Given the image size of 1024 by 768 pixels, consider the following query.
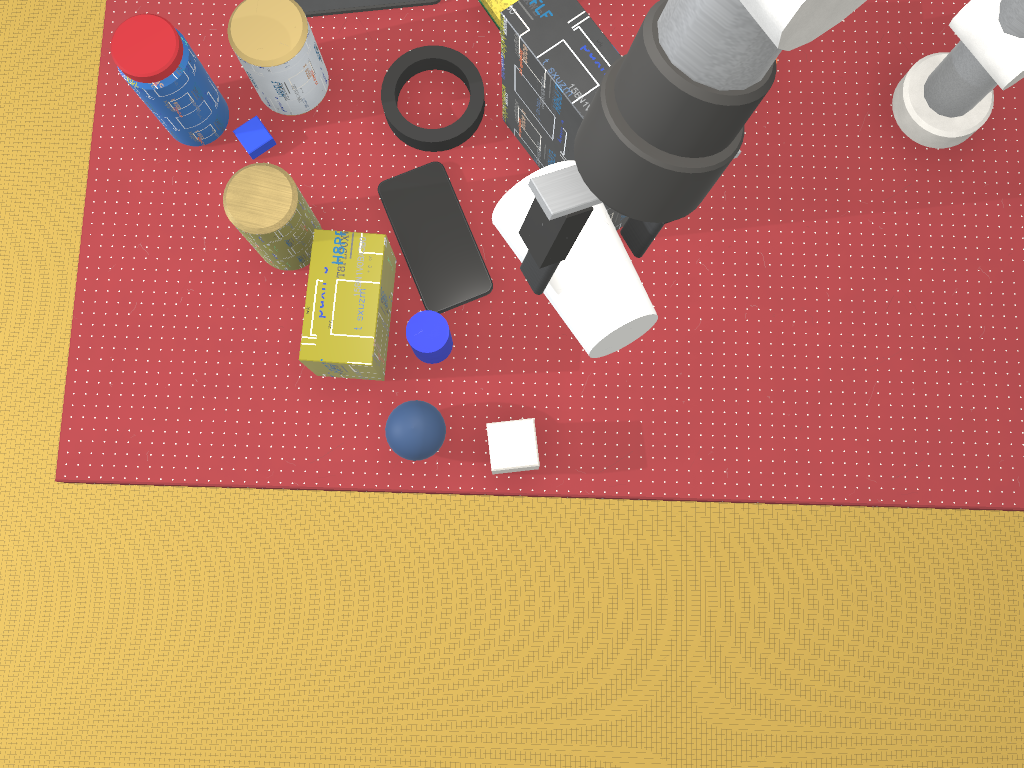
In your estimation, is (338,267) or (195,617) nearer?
(338,267)

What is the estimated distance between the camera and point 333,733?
1.573 m

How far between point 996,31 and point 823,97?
0.196 m

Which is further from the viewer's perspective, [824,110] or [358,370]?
[824,110]

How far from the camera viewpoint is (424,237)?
0.954 metres

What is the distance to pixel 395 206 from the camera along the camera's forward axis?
37.76 inches

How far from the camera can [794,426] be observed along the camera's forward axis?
3.054 feet

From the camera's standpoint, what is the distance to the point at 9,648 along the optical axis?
159.6 cm

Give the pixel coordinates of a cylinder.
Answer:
[429,336]

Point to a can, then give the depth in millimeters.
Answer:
(279,54), 876 millimeters

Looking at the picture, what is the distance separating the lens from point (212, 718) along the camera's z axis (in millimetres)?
1577

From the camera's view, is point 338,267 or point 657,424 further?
point 657,424

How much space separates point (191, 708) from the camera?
5.183ft

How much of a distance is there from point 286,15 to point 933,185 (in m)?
0.654

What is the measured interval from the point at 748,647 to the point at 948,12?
1.017 meters

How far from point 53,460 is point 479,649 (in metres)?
0.796

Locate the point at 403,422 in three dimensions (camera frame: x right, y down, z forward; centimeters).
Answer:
(-9.9, 3.5, 87.6)

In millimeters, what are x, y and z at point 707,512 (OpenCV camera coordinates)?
(332, 218, 1631)

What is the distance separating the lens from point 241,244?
3.154 ft
